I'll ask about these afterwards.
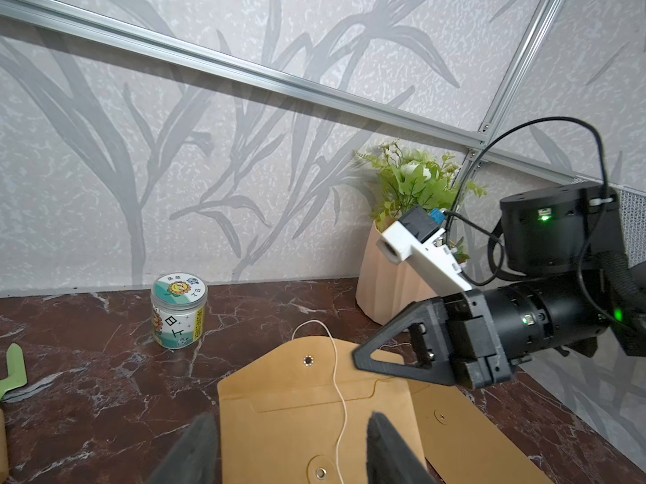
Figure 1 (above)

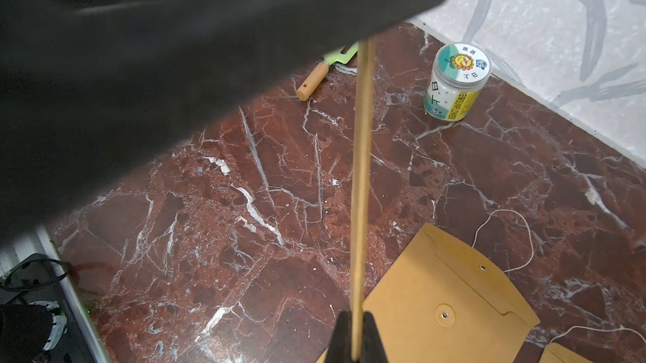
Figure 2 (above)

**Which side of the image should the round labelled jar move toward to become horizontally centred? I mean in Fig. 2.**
Left

